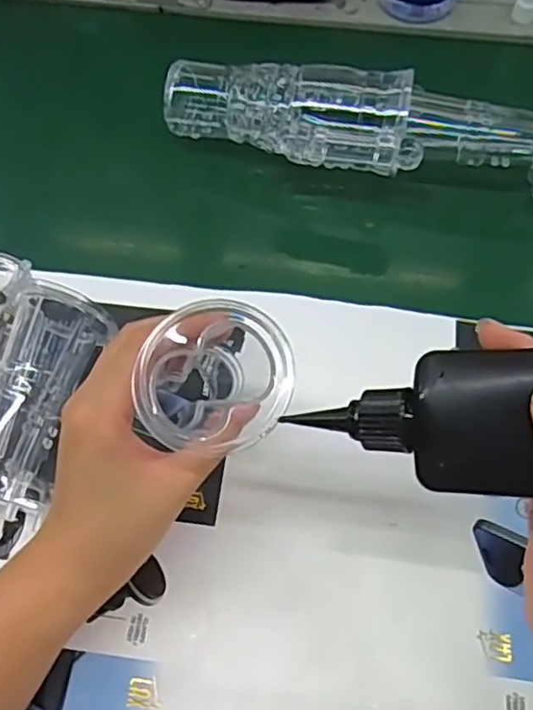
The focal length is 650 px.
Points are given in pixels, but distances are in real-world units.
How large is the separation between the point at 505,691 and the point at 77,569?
0.23m

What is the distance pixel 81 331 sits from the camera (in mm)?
388

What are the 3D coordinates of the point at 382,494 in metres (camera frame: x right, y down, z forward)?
(0.069, 0.084, 0.387)

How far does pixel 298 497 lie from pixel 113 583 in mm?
128

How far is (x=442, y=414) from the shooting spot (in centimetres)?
24.6

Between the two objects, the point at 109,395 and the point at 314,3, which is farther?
the point at 314,3

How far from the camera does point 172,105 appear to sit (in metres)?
0.50

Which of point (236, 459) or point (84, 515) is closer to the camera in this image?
point (84, 515)

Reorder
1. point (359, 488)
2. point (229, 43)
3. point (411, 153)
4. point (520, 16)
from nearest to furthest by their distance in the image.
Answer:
point (359, 488)
point (411, 153)
point (520, 16)
point (229, 43)

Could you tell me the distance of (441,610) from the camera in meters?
0.36

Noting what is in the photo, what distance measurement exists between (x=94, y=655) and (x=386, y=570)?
168mm

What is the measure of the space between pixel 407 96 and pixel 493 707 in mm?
385

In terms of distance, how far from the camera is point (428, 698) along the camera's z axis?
0.34m

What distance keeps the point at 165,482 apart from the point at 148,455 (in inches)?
0.59

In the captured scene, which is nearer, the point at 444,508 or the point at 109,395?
the point at 109,395

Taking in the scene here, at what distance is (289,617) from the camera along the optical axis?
0.35 m

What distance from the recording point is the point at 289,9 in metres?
0.61

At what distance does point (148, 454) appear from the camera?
29.2 cm

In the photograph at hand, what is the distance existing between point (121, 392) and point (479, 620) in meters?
0.23

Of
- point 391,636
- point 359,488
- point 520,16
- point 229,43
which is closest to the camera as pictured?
point 391,636

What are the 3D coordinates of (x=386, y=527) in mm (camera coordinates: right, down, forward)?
(70, 102, 378)

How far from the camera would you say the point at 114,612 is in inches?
13.80

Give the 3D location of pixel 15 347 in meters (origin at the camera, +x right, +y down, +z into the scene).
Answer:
(-0.147, -0.004, 0.380)
